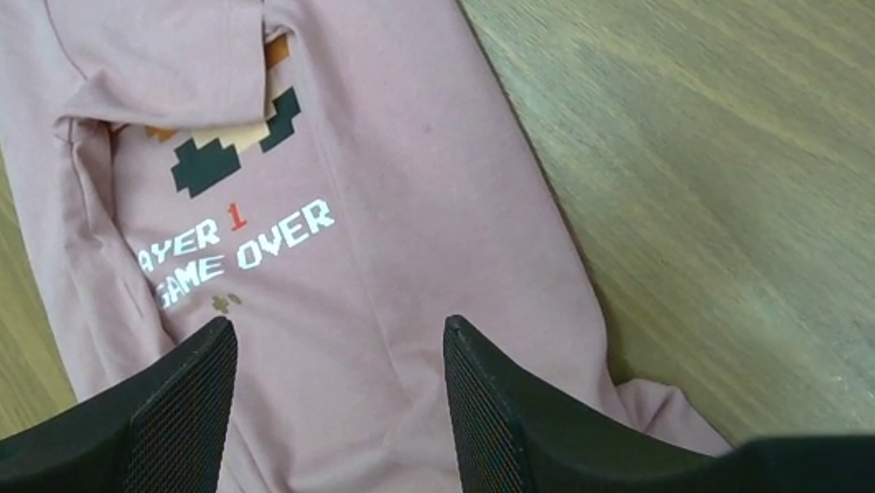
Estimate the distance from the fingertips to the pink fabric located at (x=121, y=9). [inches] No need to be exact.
I'd put it at 11 inches.
